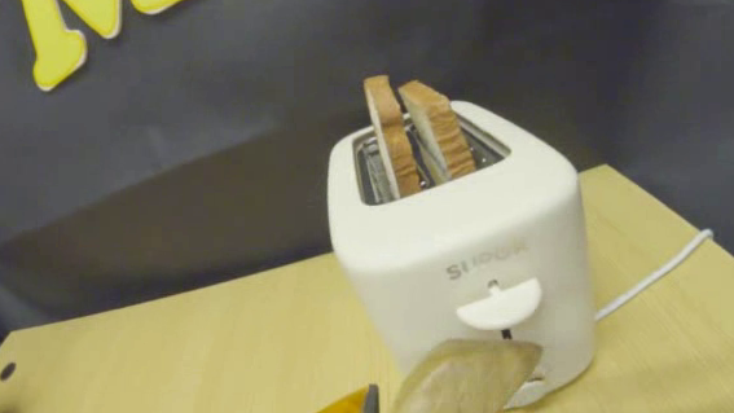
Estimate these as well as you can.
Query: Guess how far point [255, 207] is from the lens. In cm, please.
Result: 46.3
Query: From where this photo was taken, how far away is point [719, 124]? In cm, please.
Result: 35.8
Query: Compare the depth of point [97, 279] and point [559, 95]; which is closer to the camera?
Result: point [559, 95]
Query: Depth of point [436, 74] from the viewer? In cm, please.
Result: 38.3
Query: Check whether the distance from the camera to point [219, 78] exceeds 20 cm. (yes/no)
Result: Yes
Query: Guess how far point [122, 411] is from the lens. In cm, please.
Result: 33.7
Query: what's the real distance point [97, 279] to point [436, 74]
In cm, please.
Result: 56.5
